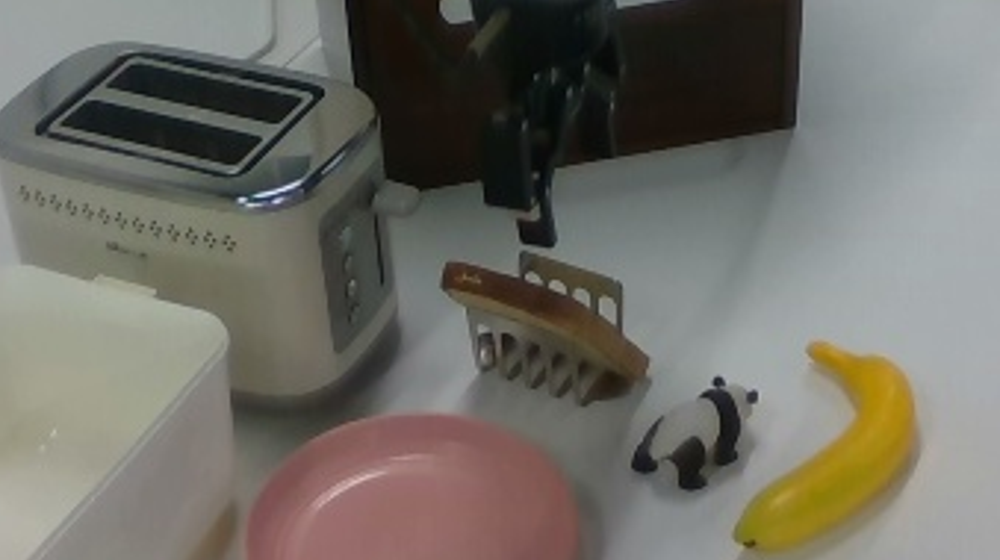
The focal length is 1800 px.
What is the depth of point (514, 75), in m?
0.992
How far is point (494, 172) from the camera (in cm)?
99.5
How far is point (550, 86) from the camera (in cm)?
100.5
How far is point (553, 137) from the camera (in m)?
1.010
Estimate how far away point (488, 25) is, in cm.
98.5
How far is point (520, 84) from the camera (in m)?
0.994
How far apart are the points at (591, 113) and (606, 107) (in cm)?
1.0
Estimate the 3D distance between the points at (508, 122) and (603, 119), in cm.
13.0
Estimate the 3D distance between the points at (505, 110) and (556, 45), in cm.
4.6
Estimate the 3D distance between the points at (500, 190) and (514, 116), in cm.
5.0
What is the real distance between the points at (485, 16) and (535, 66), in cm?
3.9
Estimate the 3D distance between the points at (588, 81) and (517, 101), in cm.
6.1
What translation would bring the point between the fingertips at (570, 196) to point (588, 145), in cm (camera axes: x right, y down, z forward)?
1.4, -3.0, 2.9
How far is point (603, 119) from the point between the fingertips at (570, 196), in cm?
5.2
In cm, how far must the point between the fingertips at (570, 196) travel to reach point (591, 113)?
5.3
